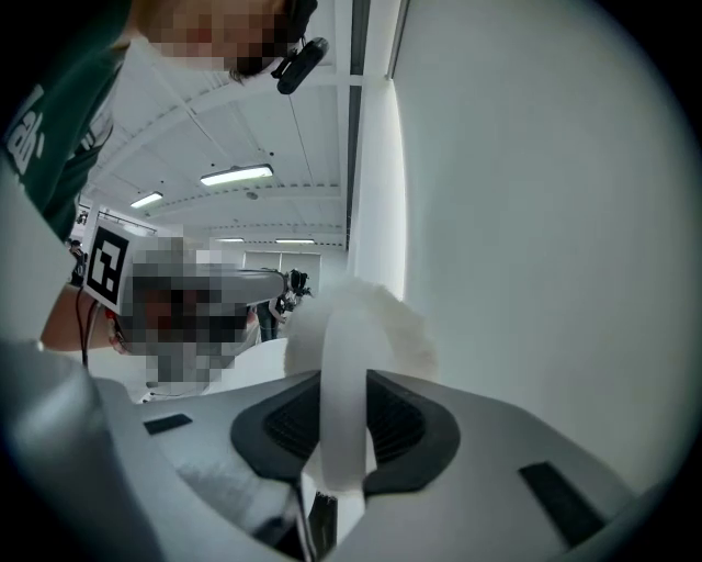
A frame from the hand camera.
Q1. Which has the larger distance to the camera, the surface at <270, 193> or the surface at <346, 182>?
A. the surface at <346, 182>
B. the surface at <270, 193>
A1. B.

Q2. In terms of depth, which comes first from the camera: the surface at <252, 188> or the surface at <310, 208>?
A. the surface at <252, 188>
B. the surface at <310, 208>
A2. A.

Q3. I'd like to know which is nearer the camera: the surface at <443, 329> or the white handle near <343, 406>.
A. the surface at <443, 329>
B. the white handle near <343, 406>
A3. B.

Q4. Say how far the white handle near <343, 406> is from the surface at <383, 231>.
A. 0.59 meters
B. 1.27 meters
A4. A.

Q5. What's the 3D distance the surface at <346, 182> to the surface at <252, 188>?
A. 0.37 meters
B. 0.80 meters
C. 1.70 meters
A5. C.

